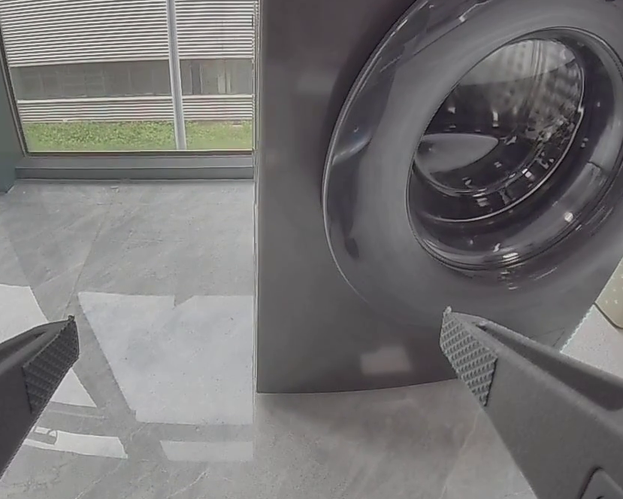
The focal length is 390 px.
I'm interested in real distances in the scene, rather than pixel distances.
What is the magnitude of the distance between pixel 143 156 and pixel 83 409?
0.78 meters

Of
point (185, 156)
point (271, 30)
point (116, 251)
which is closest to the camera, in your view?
point (271, 30)

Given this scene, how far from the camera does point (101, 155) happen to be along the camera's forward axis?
3.596 feet

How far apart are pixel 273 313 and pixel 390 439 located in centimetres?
31.9

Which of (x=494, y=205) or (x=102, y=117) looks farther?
(x=102, y=117)

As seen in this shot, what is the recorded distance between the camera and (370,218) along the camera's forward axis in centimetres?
38.2

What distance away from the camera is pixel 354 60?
302mm

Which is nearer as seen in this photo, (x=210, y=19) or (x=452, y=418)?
(x=452, y=418)

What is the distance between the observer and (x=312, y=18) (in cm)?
27.2

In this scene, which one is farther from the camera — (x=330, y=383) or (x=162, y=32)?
(x=162, y=32)

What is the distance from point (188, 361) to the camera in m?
0.70

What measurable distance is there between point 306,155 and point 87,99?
0.97 metres

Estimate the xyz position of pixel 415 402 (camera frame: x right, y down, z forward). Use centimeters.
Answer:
(18.1, 27.0, 69.4)

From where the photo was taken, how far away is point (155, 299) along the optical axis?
0.80 metres

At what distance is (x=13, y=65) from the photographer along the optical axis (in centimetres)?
85.5

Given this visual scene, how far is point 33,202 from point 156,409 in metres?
0.75

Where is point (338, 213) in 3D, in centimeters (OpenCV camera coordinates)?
(2.5, -3.3, 36.8)

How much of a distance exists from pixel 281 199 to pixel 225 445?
0.43 m

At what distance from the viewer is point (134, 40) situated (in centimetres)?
88.3

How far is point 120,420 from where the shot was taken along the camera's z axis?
602 mm

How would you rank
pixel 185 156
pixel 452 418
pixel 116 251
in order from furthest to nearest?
pixel 185 156, pixel 116 251, pixel 452 418

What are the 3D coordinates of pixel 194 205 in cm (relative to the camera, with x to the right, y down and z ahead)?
(-32.1, -11.4, 104.6)

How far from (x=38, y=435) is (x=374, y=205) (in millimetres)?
635
